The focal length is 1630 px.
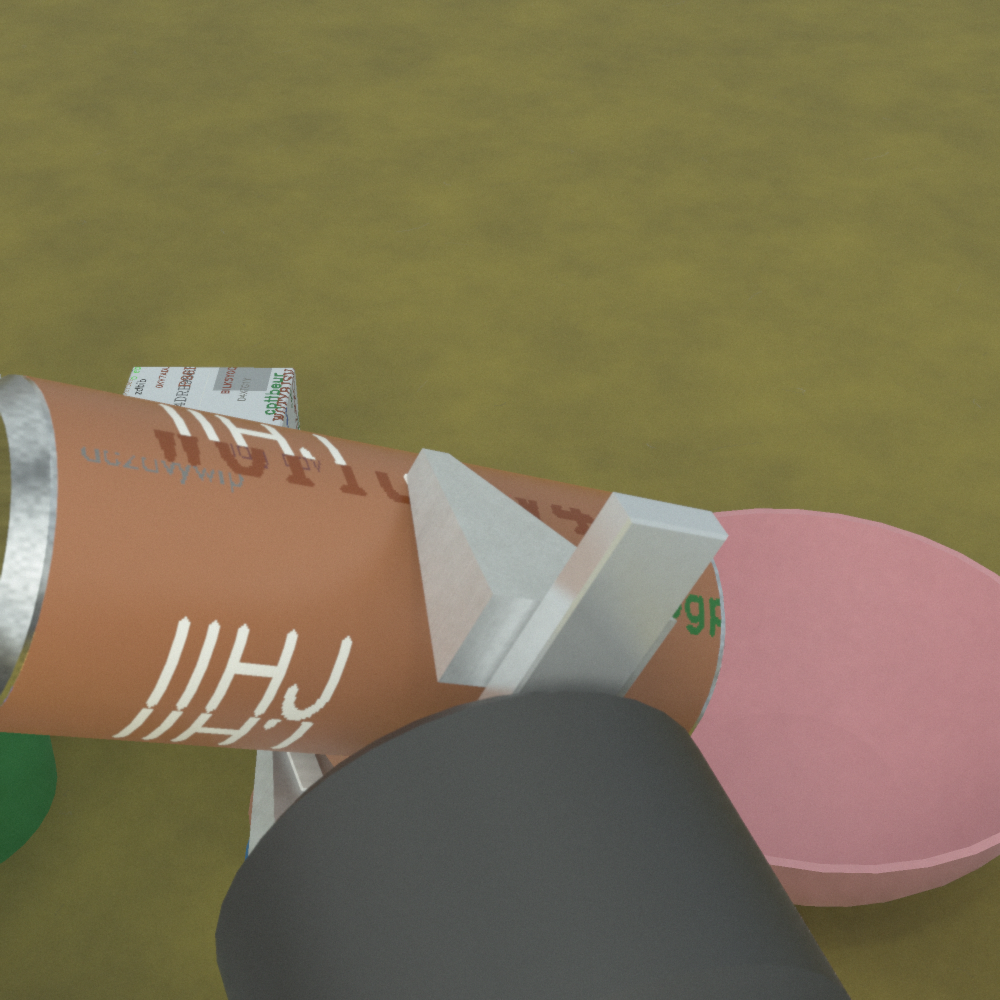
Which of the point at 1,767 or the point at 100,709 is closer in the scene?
the point at 100,709

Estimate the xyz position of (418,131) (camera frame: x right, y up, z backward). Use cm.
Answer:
(-5.0, 22.8, -100.8)

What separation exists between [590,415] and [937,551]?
215 mm

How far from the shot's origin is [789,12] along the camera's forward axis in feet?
3.89

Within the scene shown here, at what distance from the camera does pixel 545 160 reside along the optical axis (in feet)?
3.19

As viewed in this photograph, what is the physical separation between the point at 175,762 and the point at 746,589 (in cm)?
21.1

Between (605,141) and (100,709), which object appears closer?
(100,709)

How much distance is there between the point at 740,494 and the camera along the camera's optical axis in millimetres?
693

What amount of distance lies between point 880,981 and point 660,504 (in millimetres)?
323

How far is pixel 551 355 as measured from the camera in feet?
2.58

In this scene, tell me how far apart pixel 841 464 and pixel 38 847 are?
0.37m

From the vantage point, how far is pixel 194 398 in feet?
2.00

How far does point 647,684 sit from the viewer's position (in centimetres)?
28.4

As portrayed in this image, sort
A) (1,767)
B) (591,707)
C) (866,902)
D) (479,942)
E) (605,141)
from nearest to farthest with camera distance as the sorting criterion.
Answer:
(479,942) → (591,707) → (866,902) → (1,767) → (605,141)

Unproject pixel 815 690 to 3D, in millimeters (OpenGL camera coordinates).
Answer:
(113, -68, -583)

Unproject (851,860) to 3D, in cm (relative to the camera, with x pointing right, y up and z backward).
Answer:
(11.2, -11.5, -52.1)

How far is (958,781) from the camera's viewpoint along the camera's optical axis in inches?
21.23

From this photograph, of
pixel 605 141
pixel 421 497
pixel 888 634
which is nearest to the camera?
pixel 421 497

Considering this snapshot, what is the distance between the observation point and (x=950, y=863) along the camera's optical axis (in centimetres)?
45.4

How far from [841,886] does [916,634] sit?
0.14m

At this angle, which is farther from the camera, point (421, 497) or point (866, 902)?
point (866, 902)

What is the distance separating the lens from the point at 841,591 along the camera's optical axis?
1.927 feet

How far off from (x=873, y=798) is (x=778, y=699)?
0.05 m
